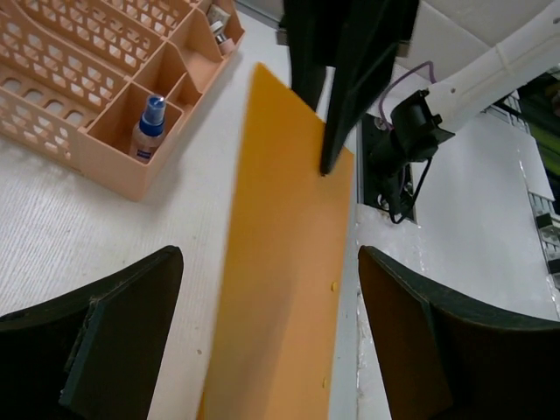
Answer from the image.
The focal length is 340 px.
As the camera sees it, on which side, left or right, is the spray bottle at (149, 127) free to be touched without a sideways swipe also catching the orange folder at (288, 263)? left
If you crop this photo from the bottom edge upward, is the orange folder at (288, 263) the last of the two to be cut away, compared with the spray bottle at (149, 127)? no
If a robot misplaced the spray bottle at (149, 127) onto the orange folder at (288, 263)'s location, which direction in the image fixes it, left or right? left
